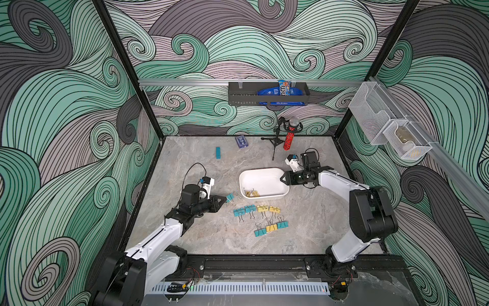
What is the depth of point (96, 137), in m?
0.725
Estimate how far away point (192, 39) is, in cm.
83.3
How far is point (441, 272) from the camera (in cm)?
62.6
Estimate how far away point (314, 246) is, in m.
0.806
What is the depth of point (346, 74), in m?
0.963
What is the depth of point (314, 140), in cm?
121.8
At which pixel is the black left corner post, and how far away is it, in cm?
(99, 4), 71.3 cm
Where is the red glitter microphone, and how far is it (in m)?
(295, 121), 0.920 m
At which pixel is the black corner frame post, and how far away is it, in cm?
(410, 6), 71.6 cm
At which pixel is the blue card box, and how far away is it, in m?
(242, 142), 1.180 m
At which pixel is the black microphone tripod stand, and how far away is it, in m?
(280, 127), 1.047 m
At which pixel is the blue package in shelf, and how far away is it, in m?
(275, 90), 0.938 m
